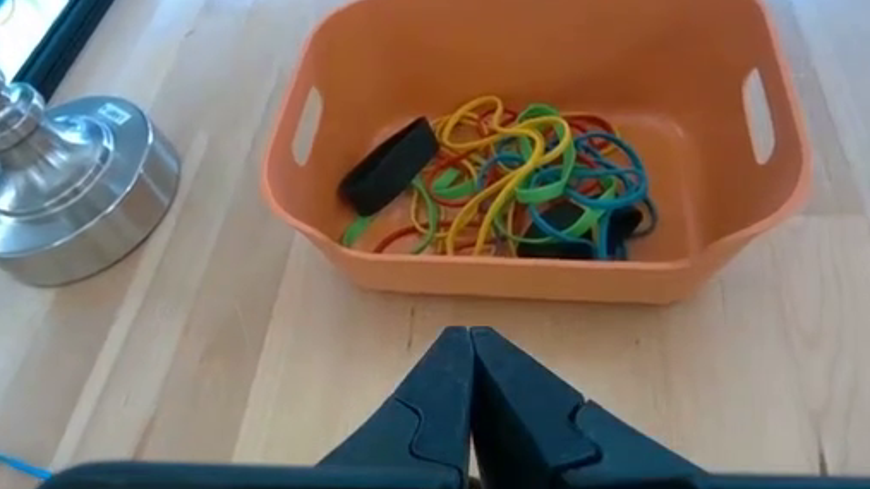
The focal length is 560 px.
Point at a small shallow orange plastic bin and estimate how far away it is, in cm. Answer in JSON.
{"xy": [637, 47], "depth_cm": 27.4}
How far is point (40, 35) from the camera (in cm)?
47.8
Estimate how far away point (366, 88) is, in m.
0.307
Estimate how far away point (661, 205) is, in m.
0.274
